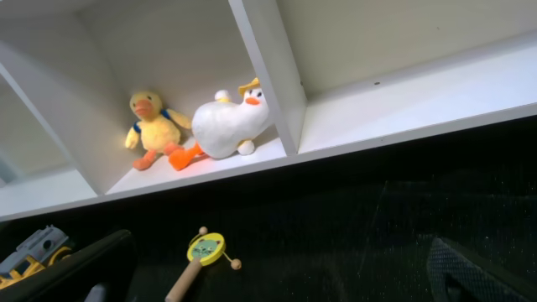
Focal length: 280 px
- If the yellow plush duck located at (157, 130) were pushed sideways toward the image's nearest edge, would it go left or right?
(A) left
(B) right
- (A)
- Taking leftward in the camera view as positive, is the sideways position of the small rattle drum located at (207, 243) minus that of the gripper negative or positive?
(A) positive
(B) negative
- (A)
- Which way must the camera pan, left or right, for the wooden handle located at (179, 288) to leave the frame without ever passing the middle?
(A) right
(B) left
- (A)
